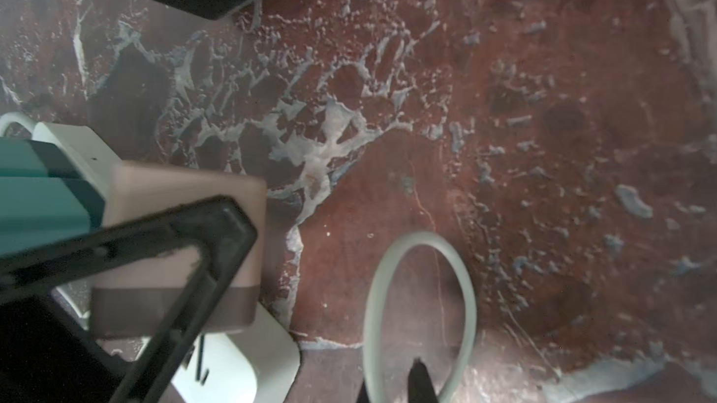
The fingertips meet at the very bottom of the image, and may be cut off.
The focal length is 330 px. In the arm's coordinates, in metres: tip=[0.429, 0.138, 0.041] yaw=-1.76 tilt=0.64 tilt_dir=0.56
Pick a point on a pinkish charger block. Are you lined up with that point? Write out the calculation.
Pinkish charger block: at (185, 189)
Spot straight below the gripper: (429, 339)
Error right in the picture ≈ -0.053 m
Error up in the picture ≈ 0.051 m
Picture right, in the arm's axes = (cos(yaw), sin(yaw)) = (cos(-1.76), sin(-1.76)) = (-0.188, -0.982)
Picture up, in the arm's axes = (-sin(yaw), cos(yaw)) = (0.982, -0.188)
Move = error right * picture right + error up * picture up = -0.053 * (-0.188, -0.982) + 0.051 * (0.982, -0.188) = (0.060, 0.042) m
Target = tip + move = (0.429, 0.138) + (0.060, 0.042) = (0.489, 0.180) m
Distance to move = sqrt(0.060^2 + 0.042^2) = 0.073 m
Lined up (within 0.02 m)? 0.073 >= 0.02, so no
